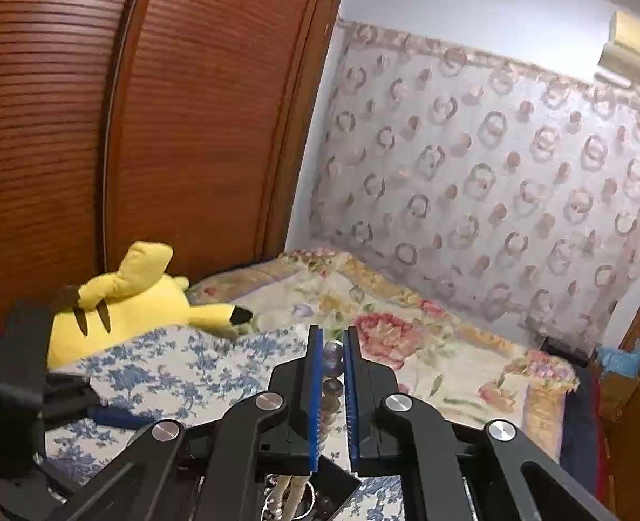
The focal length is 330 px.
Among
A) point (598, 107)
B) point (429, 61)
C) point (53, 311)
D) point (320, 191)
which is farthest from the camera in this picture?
point (320, 191)

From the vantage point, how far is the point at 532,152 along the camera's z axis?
60.17 inches

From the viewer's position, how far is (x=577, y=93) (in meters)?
1.27

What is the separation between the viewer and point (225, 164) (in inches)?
43.36

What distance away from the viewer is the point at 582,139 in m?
1.33

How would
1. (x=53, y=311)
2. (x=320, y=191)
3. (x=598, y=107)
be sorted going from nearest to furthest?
(x=53, y=311), (x=598, y=107), (x=320, y=191)

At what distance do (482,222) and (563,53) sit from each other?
120.0 cm

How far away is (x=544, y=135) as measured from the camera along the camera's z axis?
146.4cm

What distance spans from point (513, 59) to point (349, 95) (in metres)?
1.10

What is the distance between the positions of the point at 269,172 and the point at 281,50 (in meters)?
0.49

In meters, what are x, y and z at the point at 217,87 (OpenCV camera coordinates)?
(-0.330, -0.542, 0.916)

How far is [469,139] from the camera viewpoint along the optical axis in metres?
1.71

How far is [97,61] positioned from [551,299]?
2324mm

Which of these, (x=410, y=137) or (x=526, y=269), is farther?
(x=410, y=137)

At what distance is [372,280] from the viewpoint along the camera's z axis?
1.42m

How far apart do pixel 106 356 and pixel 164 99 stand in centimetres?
70.9

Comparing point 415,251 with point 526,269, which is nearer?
point 526,269

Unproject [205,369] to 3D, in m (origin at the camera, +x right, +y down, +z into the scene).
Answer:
(-0.170, 0.161, 0.455)

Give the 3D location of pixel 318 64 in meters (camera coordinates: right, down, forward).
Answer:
(-0.023, -1.276, 1.907)

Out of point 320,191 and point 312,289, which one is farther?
point 320,191

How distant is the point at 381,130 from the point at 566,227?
1289 millimetres

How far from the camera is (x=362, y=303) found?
1294 millimetres

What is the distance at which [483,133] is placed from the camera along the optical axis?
165.9 cm
